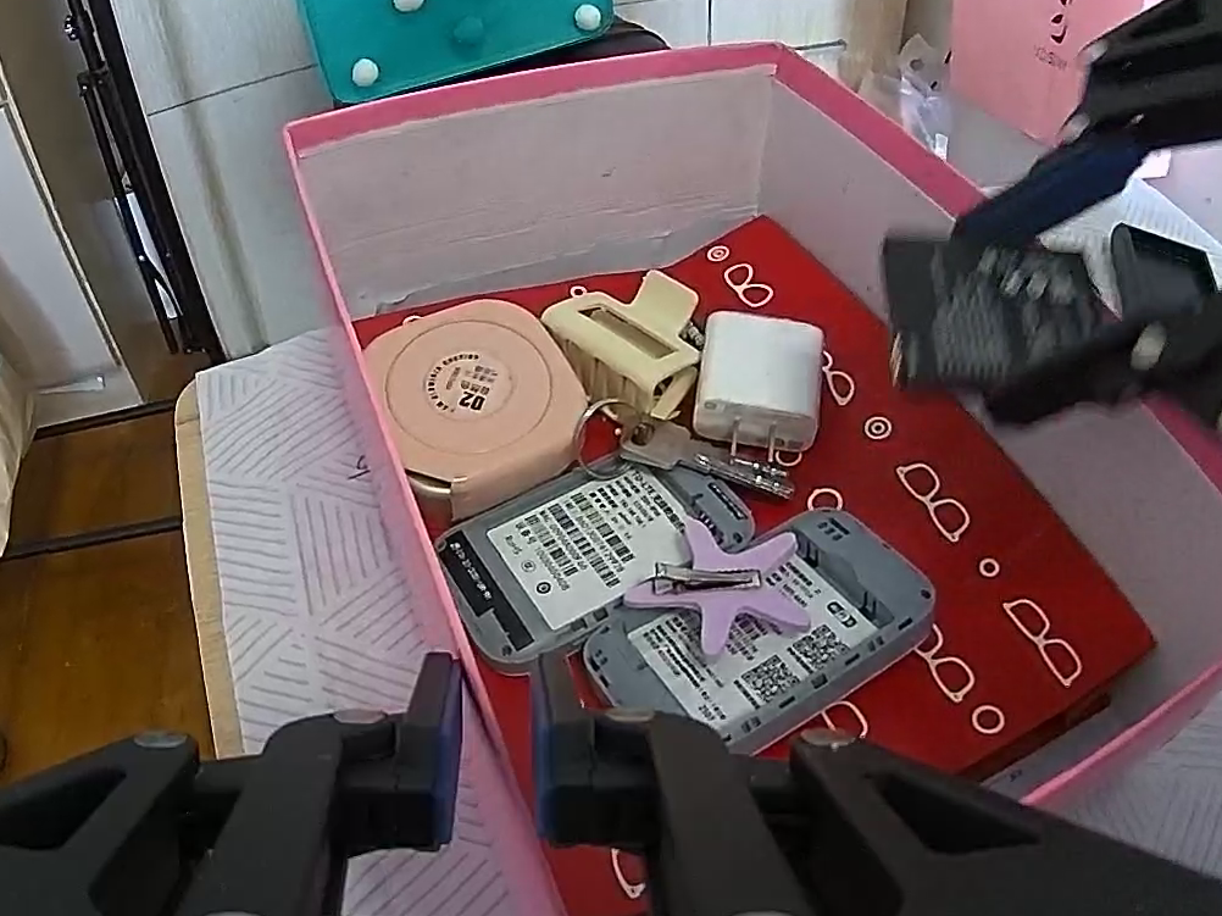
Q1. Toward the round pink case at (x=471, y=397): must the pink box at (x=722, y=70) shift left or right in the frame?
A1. left

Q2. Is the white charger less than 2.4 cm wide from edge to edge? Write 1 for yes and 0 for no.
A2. 0

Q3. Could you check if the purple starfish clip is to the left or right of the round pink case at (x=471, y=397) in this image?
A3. right

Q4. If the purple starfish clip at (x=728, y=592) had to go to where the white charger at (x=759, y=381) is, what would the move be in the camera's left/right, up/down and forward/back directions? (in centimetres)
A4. right by 2.3, up by 6.6, forward by 4.5

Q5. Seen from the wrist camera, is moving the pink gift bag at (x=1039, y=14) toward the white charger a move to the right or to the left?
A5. left

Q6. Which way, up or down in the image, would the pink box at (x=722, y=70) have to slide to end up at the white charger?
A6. down

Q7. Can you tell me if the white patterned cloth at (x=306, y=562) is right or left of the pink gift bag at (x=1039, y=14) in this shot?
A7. left

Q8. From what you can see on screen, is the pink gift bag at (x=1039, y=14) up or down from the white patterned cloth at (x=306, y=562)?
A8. up

